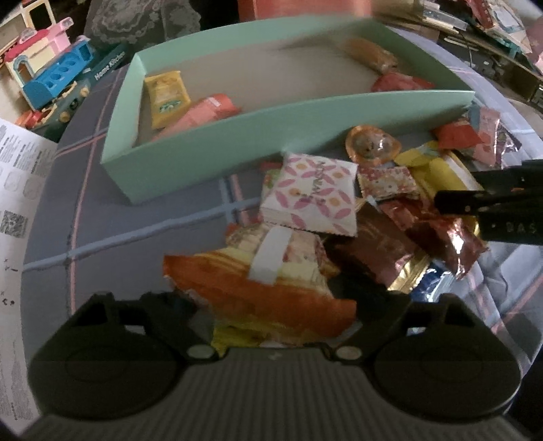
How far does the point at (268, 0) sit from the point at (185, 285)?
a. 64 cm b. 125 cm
a
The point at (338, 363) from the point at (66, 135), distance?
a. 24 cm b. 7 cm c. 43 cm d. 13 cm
c
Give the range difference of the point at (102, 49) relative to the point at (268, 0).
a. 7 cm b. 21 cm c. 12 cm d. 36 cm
b
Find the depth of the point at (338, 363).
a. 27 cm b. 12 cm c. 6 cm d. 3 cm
c
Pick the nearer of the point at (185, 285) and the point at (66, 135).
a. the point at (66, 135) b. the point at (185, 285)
b
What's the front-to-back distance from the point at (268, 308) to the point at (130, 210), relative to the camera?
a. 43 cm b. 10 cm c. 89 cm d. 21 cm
b
